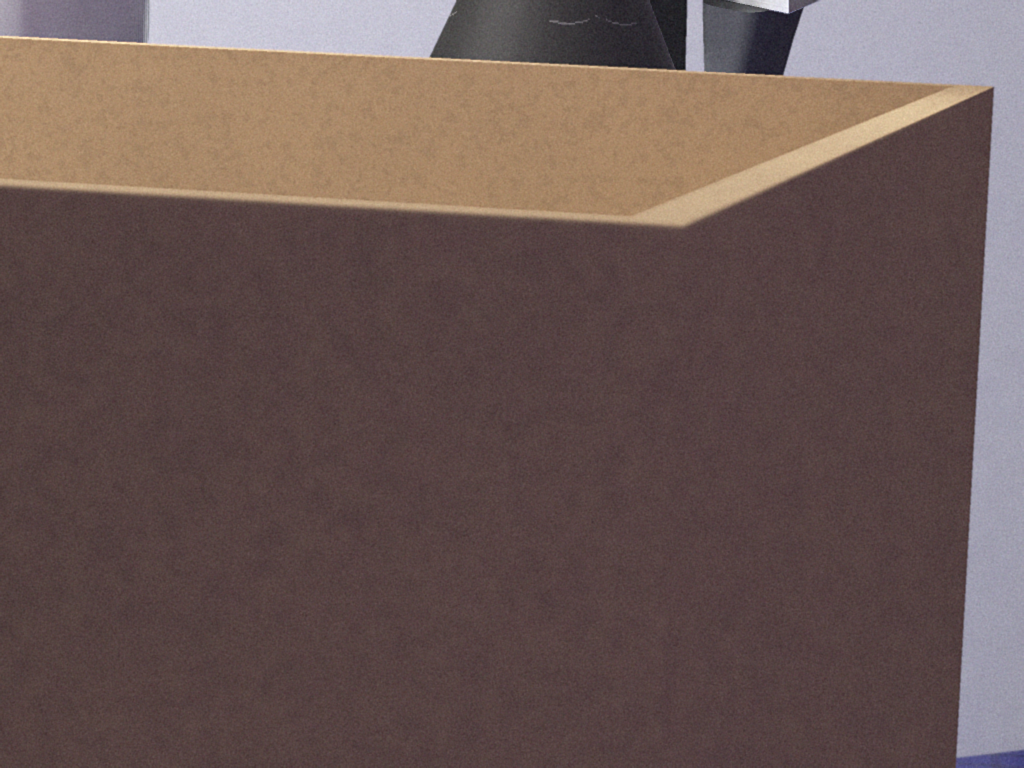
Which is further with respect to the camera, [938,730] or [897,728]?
[938,730]

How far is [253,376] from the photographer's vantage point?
38.6 centimetres

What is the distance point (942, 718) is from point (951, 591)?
0.022 metres

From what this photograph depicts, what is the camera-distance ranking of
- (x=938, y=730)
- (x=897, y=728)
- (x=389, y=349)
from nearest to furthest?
(x=389, y=349)
(x=897, y=728)
(x=938, y=730)

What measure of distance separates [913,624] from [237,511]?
0.230m

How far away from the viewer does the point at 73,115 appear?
696 mm

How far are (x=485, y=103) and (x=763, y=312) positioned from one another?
0.257 metres

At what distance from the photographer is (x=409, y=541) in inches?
15.12

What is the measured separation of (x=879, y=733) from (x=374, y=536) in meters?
0.195

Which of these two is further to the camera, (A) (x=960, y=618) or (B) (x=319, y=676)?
(A) (x=960, y=618)

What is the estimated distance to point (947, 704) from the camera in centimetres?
65.8

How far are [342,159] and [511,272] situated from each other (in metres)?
0.310

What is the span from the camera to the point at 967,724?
4414mm

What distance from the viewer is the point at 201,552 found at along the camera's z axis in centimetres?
38.9

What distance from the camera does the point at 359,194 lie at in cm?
68.5

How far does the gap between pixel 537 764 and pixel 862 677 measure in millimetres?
162

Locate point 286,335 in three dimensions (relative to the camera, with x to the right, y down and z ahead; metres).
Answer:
(-0.023, -0.005, 0.384)

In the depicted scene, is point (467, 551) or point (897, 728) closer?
point (467, 551)

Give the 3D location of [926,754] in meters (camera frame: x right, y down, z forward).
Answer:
(0.070, 0.062, 0.629)

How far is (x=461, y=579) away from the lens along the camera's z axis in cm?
38.3

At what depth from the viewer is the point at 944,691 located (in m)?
0.651

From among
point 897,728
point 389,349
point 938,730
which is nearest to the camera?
point 389,349

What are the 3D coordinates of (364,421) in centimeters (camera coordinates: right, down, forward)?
(-1.5, 0.4, 38.3)
